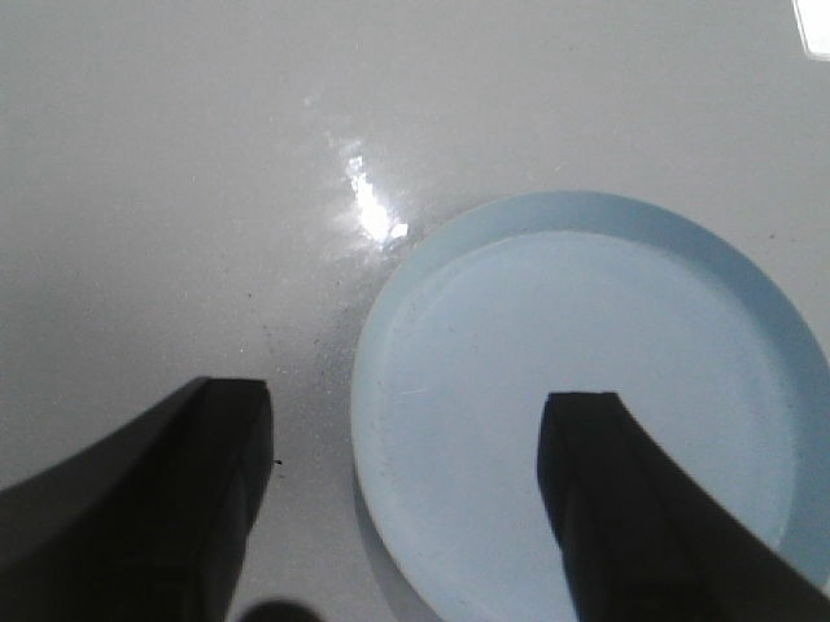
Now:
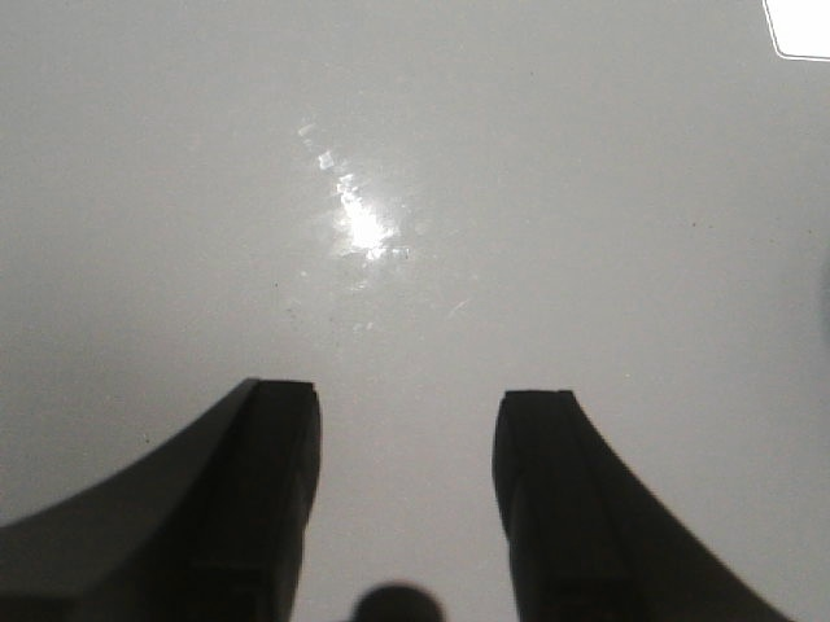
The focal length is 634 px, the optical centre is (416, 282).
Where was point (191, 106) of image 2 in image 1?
[161, 68]
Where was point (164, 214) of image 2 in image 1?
[118, 198]
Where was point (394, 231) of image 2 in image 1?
[399, 231]
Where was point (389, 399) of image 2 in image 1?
[385, 446]
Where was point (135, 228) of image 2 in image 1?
[82, 214]
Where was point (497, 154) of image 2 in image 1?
[531, 140]
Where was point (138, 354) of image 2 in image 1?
[72, 374]
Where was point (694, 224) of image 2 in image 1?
[774, 237]
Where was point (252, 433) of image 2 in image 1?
on the gripper
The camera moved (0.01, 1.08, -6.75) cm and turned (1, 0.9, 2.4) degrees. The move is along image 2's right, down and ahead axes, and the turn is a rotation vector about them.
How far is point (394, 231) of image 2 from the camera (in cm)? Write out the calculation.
Same point in image 1: (399, 231)
Lens distortion: small
With the camera's turn undone = (399, 231) rotated by (-1, -0.9, -2.4) degrees = (387, 243)
Disparity in y = 243 - 231 = 12 px
Pixels from centre = 243 - 282 = -39 px
Depth = (focal length * move down - pixels from centre * move ahead) / disparity = (634 * 1.08 - (-39) * (-6.75)) / 12 = (684.72 - 263.25) / 12 = 421.47 / 12 = 35.1 cm
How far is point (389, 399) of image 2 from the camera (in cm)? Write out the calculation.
Same point in image 1: (385, 446)
Lens distortion: small
With the camera's turn undone = (385, 446) rotated by (-1, -0.9, -2.4) degrees = (382, 459)
Disparity in y = 459 - 399 = 60 px
Pixels from centre = 459 - 282 = 177 px
Depth = (focal length * move down - pixels from centre * move ahead) / disparity = (634 * 1.08 - 177 * (-6.75)) / 60 = (684.72 - (-1194.75)) / 60 = 1879.47 / 60 = 31.3 cm
